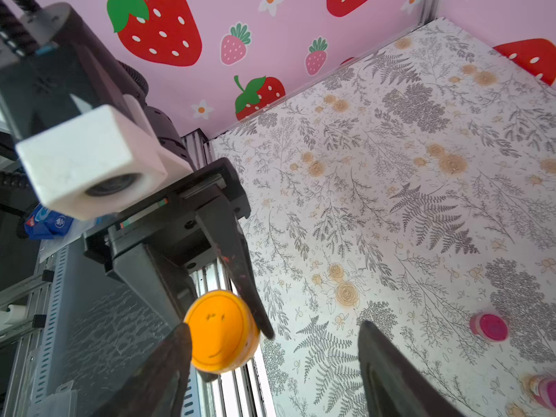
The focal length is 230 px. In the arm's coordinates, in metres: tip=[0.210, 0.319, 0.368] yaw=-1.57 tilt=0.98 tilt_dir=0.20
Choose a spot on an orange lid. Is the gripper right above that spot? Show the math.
Orange lid: pixel (219, 320)
Where the gripper would land: (332, 339)
Offset right in the image ≈ -0.027 m
Offset up in the image ≈ 0.006 m
Image right, in the arm's axes = (cos(yaw), sin(yaw)) = (cos(-1.57), sin(-1.57)) = (0.001, -1.000)
Image up, in the arm's axes = (-sin(yaw), cos(yaw)) = (1.000, 0.001)
Move = offset right × image right + offset up × image up = -0.027 × (0.001, -1.000) + 0.006 × (1.000, 0.001) = (0.006, 0.027) m
New position = tip + move = (0.210, 0.319) + (0.006, 0.027) = (0.216, 0.346) m
Distance to move = √(0.006² + 0.027²) = 0.028 m
Lined up (within 0.02 m)? 0.028 ≥ 0.02, so no
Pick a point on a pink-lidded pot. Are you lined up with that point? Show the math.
Pink-lidded pot: pixel (488, 325)
Where the gripper would land: (332, 339)
Offset right in the image ≈ 0.213 m
Offset up in the image ≈ 0.019 m
Image right, in the arm's axes = (cos(yaw), sin(yaw)) = (cos(-1.57), sin(-1.57)) = (0.001, -1.000)
Image up, in the arm's axes = (-sin(yaw), cos(yaw)) = (1.000, 0.001)
Move = offset right × image right + offset up × image up = 0.213 × (0.001, -1.000) + 0.019 × (1.000, 0.001) = (0.019, -0.213) m
New position = tip + move = (0.210, 0.319) + (0.019, -0.213) = (0.229, 0.106) m
Distance to move = √(0.019² + (-0.213)²) = 0.214 m
Lined up (within 0.02 m)? 0.214 ≥ 0.02, so no
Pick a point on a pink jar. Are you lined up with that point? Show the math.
Pink jar: pixel (548, 390)
Where the gripper would land: (332, 339)
Offset right in the image ≈ 0.267 m
Offset up in the image ≈ -0.050 m
Image right, in the arm's axes = (cos(yaw), sin(yaw)) = (cos(-1.57), sin(-1.57)) = (0.001, -1.000)
Image up, in the arm's axes = (-sin(yaw), cos(yaw)) = (1.000, 0.001)
Move = offset right × image right + offset up × image up = 0.267 × (0.001, -1.000) + (-0.050) × (1.000, 0.001) = (-0.050, -0.267) m
New position = tip + move = (0.210, 0.319) + (-0.050, -0.267) = (0.160, 0.052) m
Distance to move = √((-0.050)² + (-0.267)²) = 0.272 m
Lined up (within 0.02 m)? 0.272 ≥ 0.02, so no
